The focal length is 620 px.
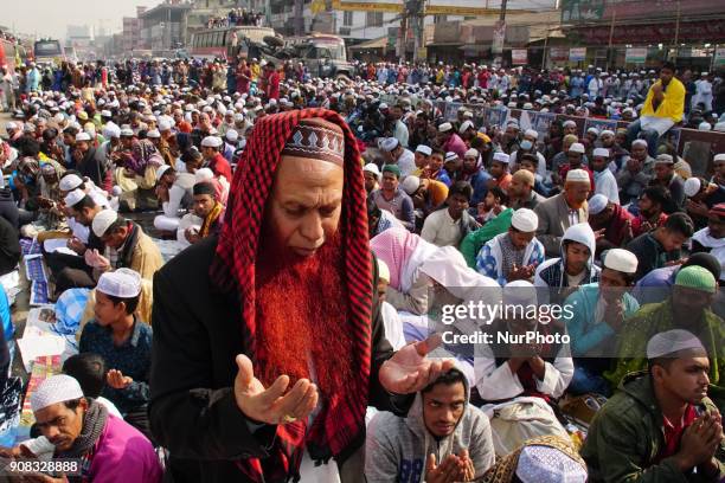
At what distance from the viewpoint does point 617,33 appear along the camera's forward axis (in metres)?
23.6

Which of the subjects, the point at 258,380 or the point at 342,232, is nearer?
the point at 258,380

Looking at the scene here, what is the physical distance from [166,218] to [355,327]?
575 cm

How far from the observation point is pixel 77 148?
9.07 m

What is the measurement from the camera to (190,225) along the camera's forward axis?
18.5 feet

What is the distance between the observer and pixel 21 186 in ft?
25.7

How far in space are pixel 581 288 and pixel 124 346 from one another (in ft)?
8.69

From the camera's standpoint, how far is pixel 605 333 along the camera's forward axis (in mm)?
3557

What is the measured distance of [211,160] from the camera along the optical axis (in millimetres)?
7883

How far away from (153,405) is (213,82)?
24.6 meters

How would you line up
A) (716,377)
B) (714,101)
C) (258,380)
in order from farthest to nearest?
1. (714,101)
2. (716,377)
3. (258,380)

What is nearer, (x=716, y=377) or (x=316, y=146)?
(x=316, y=146)

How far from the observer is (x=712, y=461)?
7.88 ft

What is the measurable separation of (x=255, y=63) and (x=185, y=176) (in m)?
21.3

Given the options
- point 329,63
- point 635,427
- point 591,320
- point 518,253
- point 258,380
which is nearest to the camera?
point 258,380

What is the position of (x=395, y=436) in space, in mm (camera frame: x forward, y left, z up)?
(2402, -127, -757)

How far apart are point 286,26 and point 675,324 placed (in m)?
56.3

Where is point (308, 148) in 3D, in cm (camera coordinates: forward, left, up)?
(119, 10, 18)

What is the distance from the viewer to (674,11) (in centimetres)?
2136

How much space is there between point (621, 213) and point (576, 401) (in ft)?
8.84

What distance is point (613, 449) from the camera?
2.40 metres

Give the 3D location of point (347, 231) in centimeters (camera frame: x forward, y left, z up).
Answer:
(136, 3, 2)

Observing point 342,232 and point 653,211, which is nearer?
point 342,232
